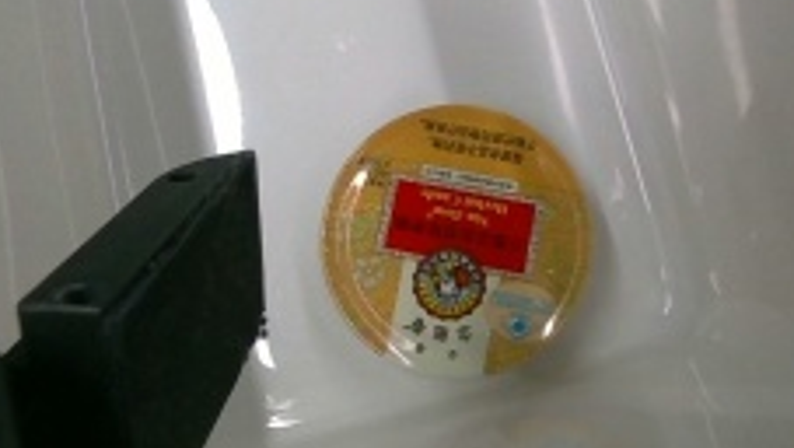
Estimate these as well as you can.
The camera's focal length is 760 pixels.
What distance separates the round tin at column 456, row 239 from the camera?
20.8 centimetres

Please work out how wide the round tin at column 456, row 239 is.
7.3 centimetres

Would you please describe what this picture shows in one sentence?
A round gold tin of herbal candy with a red label lies upside down to the camera on a shiny white plastic surface, with a black gripper finger at the left.

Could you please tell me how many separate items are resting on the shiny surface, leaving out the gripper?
Just one

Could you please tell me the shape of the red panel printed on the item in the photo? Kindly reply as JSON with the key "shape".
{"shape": "rectangle"}

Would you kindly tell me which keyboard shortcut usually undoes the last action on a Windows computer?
Ctrl+Z

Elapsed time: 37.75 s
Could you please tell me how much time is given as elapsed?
37.75 s

